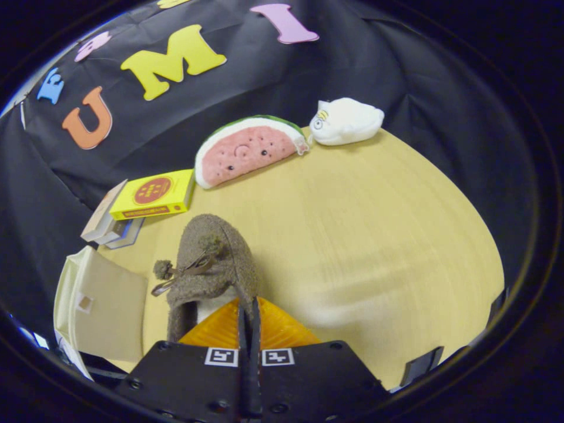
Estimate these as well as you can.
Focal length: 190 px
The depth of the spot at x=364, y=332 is 16.7 centimeters.
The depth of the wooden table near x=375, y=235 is 27.0 centimeters.
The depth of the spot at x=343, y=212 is 32.1 centimeters.
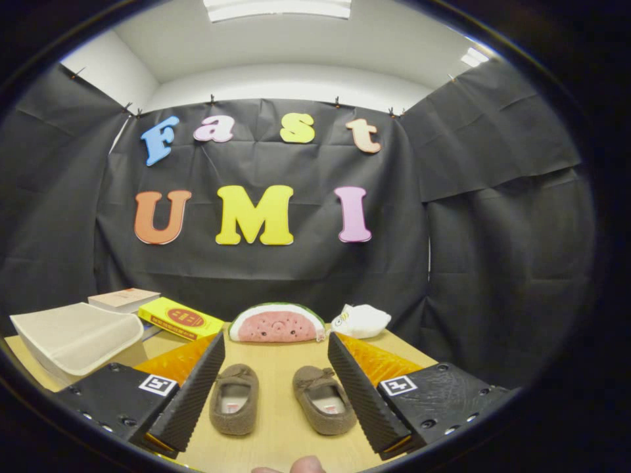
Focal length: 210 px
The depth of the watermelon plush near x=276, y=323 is 57.4 centimeters.
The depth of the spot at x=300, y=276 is 91.5 centimeters.
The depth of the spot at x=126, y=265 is 73.2 centimeters.
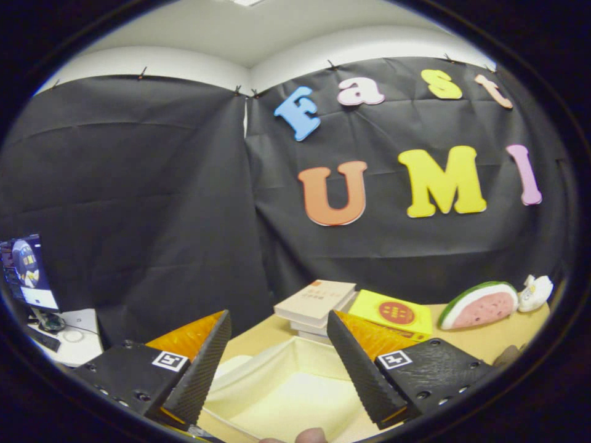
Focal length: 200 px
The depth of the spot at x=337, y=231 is 87.3 centimeters.
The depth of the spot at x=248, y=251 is 98.9 centimeters.
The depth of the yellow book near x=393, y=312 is 46.5 centimeters.
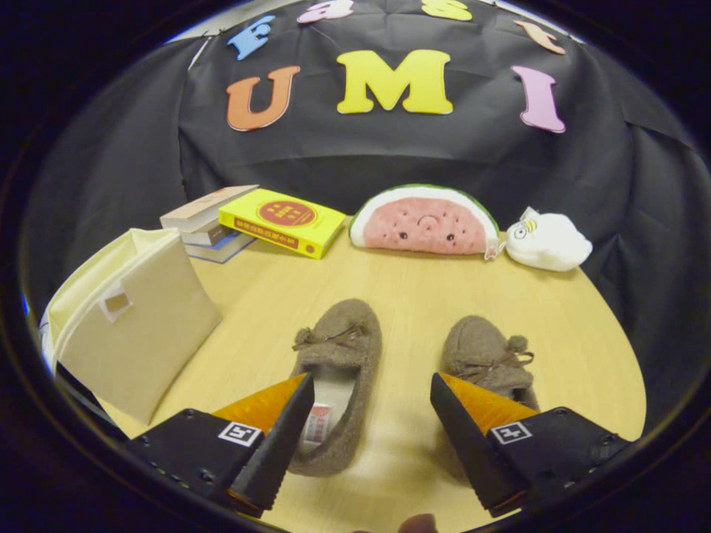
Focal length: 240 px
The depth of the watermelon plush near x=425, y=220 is 43.0 centimeters.
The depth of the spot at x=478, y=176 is 60.8 centimeters.
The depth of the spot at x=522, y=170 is 54.7 centimeters.
